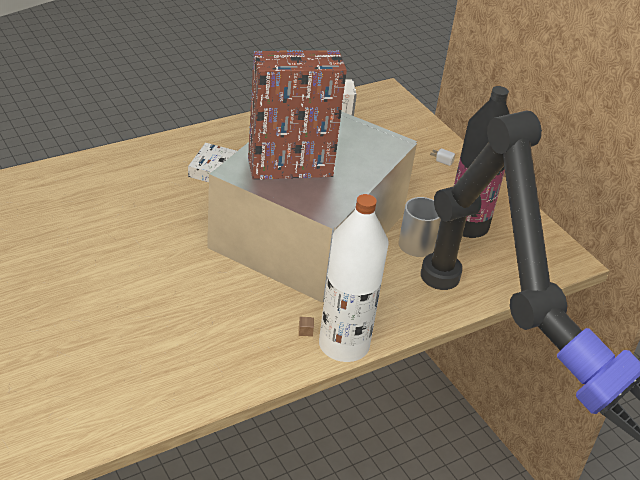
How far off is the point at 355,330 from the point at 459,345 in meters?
1.202

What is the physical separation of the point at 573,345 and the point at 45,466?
2.573ft

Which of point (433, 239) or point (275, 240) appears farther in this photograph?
point (433, 239)

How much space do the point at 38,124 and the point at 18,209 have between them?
1.854 meters

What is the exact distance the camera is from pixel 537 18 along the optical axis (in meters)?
2.109

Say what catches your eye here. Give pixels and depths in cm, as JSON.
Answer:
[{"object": "charger", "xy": [444, 156], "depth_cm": 208.9}, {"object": "mug", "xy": [419, 227], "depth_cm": 181.7}]

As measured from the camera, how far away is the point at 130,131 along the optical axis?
11.929ft

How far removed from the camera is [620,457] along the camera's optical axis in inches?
105.28

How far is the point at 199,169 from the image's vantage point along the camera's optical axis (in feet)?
6.446

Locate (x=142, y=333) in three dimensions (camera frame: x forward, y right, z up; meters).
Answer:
(1.645, -0.299, -0.158)

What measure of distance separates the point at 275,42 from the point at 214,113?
0.632m

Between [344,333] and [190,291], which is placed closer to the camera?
[344,333]

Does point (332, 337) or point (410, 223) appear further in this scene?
point (410, 223)

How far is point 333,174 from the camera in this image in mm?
1739

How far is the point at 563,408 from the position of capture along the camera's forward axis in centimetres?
239.9

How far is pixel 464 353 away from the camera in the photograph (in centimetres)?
272.5

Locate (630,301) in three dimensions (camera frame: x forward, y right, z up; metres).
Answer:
(2.093, 0.666, -0.132)

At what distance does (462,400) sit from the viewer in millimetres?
2779
